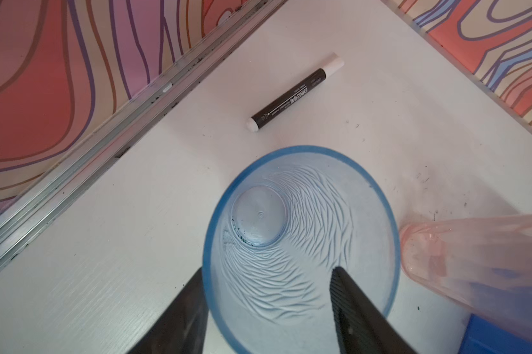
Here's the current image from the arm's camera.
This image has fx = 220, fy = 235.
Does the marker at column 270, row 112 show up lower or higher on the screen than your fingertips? The marker at column 270, row 112 is higher in the picture.
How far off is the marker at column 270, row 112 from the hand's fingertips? 173mm away.
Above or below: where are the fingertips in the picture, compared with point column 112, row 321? The fingertips appear above point column 112, row 321 in the picture.
